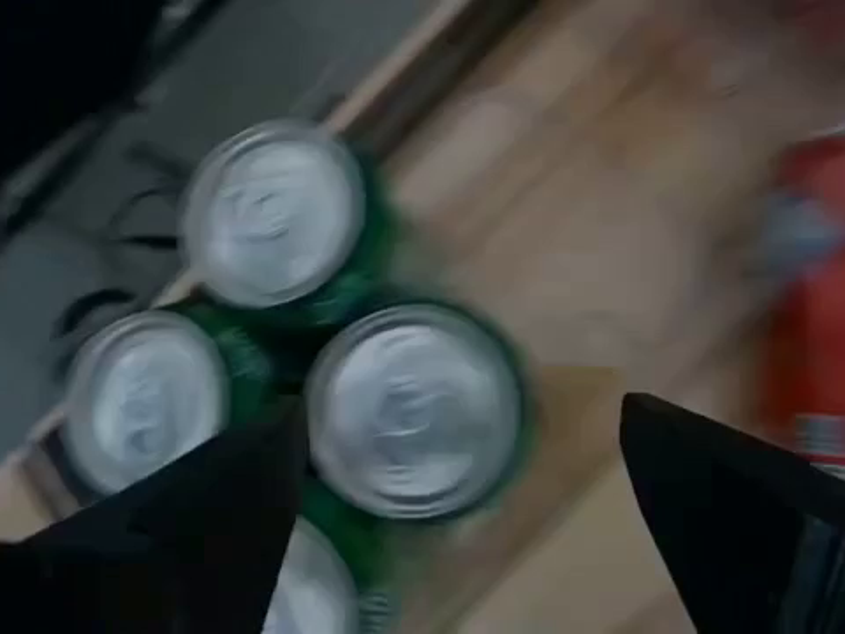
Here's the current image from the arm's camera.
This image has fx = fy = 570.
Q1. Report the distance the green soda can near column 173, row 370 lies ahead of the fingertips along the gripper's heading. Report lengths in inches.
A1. About 1.9 inches.

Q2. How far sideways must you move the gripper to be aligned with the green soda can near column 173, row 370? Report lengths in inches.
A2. 3.0 inches to the left.

